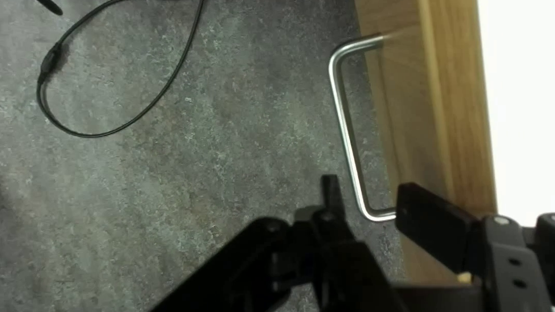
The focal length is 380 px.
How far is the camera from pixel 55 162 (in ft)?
3.802

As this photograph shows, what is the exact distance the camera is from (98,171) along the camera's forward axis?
3.785 feet

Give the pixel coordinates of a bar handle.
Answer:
(347, 130)

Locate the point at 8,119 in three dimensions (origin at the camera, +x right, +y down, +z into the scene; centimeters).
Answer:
(-76.9, -10.4, 112.3)

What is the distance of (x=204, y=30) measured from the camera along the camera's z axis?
973 millimetres

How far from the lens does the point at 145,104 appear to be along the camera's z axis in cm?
106.0

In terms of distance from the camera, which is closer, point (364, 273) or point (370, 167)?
point (364, 273)

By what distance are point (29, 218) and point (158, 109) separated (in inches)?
23.10

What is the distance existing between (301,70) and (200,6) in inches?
11.71

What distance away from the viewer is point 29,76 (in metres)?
1.068

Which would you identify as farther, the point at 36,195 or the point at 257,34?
the point at 36,195

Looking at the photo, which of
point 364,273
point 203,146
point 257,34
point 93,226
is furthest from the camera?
point 93,226

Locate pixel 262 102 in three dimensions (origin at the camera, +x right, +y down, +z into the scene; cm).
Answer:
(-4.0, -14.7, 102.1)

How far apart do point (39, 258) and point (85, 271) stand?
15.7cm

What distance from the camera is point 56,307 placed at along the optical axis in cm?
136.2

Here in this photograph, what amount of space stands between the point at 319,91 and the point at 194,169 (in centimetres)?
43.1

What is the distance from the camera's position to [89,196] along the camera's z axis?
3.895 ft

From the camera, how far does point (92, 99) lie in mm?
1073
